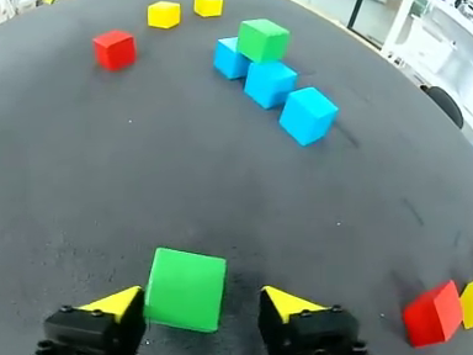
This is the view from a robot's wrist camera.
Any idea how wide the green cube at <185, 280> is, in mm?
28 mm
Compute the depth of the green cube at <185, 280> in camera coordinates. Answer in mm.
95 mm
